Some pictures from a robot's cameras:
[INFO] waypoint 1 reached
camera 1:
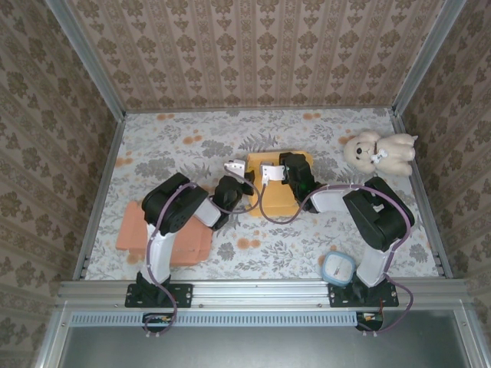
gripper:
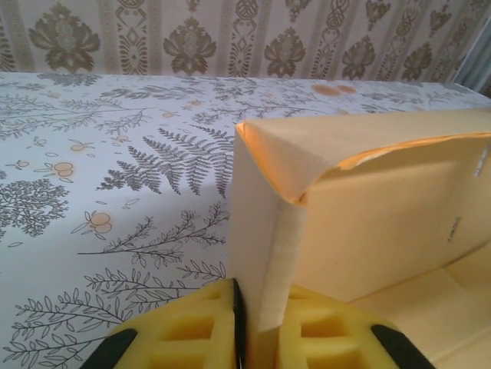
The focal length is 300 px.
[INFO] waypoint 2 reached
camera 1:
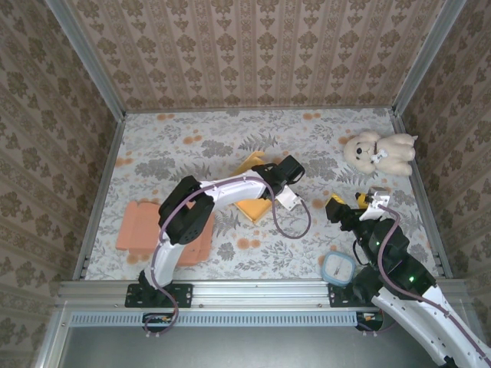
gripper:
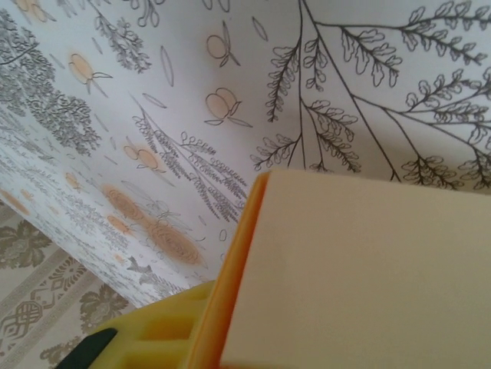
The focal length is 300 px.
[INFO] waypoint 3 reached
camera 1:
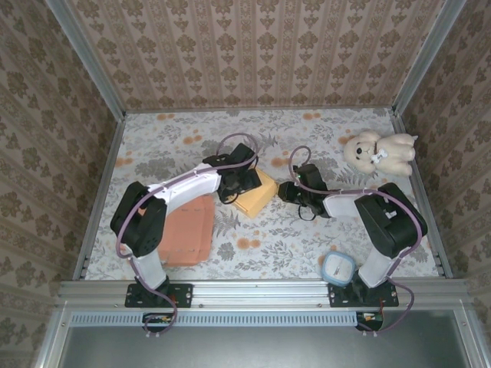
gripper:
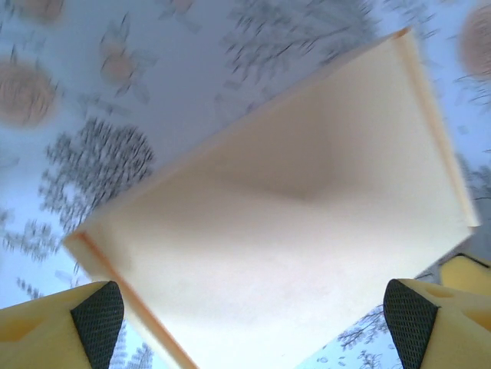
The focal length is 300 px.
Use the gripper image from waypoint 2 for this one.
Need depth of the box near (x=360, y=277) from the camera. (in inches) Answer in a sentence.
It's 2 inches away.

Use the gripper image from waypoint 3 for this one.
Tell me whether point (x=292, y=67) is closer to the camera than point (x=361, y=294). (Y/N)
N.

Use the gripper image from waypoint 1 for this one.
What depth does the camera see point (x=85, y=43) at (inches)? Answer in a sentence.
I'd estimate 13 inches.

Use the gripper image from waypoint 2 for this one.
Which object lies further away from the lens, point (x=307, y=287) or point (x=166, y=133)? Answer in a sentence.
Point (x=166, y=133) sits farther back.

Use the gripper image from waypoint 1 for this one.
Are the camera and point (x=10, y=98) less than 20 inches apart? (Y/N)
Y.

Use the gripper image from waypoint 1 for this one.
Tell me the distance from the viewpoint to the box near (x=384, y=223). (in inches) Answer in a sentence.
The depth is 6 inches.

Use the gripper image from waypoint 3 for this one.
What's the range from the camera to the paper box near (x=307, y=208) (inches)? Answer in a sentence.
It's roughly 5 inches from the lens.

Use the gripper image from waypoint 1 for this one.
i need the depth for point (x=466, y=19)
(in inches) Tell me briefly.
21 inches.

